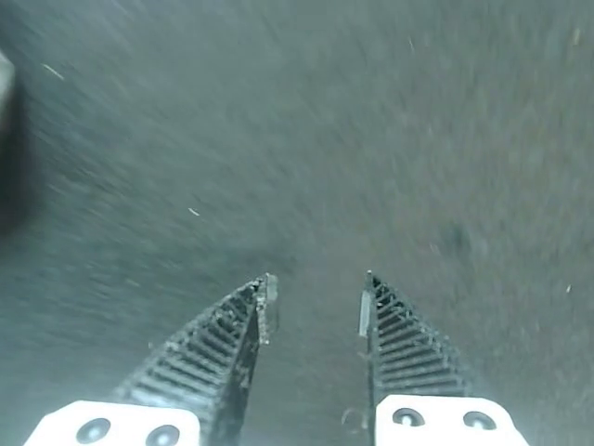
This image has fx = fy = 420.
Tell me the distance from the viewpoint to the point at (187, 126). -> 14.9 centimeters
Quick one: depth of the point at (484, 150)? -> 15.8 centimeters
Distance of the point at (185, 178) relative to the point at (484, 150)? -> 11.1 centimeters
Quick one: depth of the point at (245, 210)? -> 15.6 centimeters
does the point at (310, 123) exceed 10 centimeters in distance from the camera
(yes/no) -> yes
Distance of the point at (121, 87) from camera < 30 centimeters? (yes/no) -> yes
